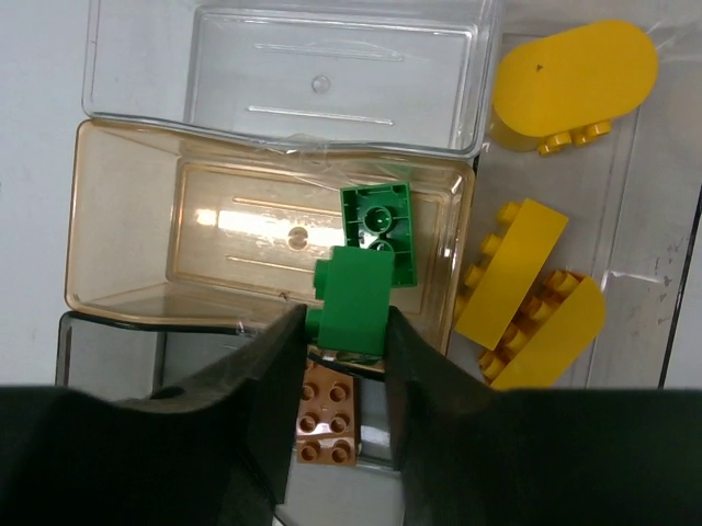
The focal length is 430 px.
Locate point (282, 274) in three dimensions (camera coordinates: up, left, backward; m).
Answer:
(-0.008, 0.042, -0.230)

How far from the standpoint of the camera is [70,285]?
179 millimetres

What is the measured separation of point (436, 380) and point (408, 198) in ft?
0.390

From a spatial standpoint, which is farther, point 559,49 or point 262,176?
point 262,176

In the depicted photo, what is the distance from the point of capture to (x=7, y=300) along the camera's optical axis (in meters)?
0.260

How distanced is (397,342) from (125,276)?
15.8 cm

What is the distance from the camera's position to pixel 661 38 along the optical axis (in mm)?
195

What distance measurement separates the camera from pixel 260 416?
75mm

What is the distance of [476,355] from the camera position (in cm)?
21.6

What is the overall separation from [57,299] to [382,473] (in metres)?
0.215

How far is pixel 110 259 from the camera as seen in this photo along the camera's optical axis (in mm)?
195

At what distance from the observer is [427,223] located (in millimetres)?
215

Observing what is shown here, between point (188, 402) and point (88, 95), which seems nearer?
point (188, 402)

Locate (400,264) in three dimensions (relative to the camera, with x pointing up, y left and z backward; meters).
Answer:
(-0.002, -0.018, -0.196)

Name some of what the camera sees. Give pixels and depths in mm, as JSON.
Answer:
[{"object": "green brick", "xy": [353, 299], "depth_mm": 127}, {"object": "tan bin", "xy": [166, 242], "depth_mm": 235}]

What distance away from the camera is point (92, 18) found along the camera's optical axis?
0.240 m

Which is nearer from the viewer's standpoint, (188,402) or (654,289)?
(188,402)

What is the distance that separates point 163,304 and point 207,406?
0.526 feet
